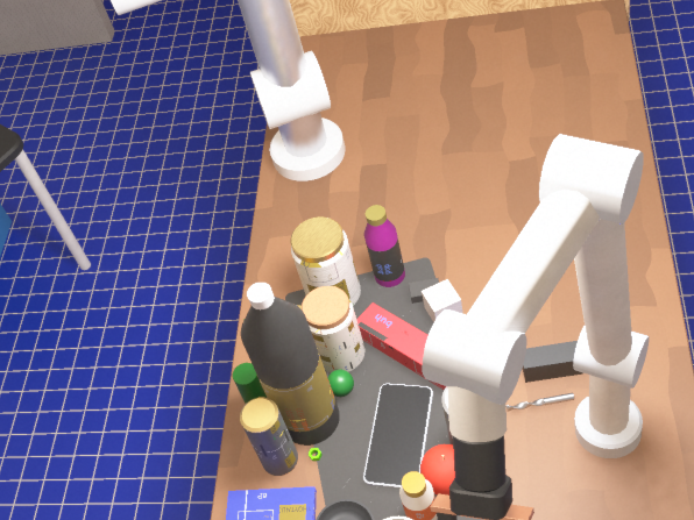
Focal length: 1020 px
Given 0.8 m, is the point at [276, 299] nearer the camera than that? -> nope
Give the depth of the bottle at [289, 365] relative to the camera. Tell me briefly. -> About 1.30 m from the camera.
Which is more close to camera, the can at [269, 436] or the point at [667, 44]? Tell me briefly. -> the can at [269, 436]
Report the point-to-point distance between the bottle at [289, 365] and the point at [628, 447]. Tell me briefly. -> Around 0.45 m, point to point.
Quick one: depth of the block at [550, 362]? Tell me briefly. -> Estimated at 1.43 m.
